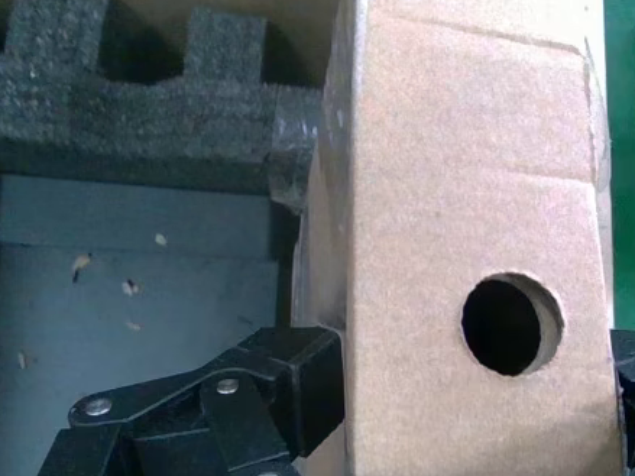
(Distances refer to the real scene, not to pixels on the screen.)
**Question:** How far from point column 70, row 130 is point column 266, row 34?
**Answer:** 0.111 m

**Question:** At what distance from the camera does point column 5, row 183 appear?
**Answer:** 0.385 m

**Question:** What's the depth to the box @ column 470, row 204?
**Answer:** 0.116 m

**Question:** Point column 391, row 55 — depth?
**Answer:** 0.122 m

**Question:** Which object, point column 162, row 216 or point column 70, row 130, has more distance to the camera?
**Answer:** Point column 162, row 216

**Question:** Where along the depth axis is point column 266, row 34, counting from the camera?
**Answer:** 0.354 m

